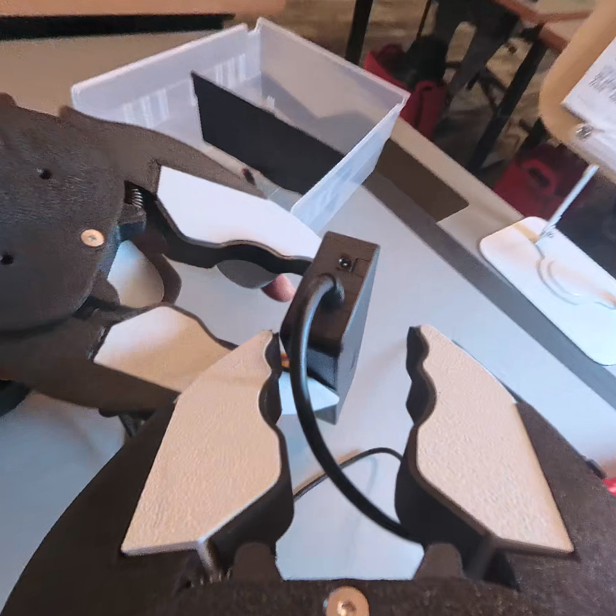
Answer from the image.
Which is at less depth: the hub at (x=336, y=327) or point (x=6, y=384)?
The hub at (x=336, y=327)
Determine whether point (x=329, y=28) is located at a distance greater than 600 cm from the camera. (Y/N)
N
Point (x=4, y=187) is how far from the camera?
~12.6 cm
